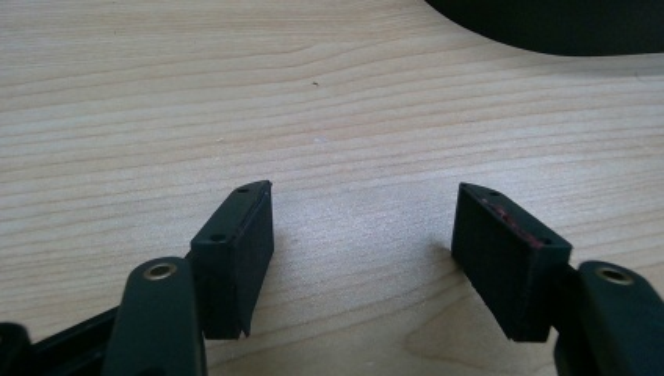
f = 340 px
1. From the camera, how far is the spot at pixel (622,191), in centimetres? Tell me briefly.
The spot at pixel (622,191) sits 12.0 cm from the camera.
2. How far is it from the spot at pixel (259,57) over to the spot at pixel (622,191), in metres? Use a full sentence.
Taking depth into account, the spot at pixel (259,57) and the spot at pixel (622,191) are 0.152 m apart.
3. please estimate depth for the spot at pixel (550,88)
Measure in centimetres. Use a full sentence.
The spot at pixel (550,88) appears at a camera distance of 14.6 cm.
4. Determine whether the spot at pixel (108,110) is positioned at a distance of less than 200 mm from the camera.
yes
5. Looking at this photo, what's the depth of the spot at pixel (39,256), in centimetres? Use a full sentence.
The estimated depth of the spot at pixel (39,256) from the camera is 10.4 cm.
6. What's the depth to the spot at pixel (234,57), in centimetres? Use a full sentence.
The spot at pixel (234,57) has a depth from the camera of 15.2 cm.
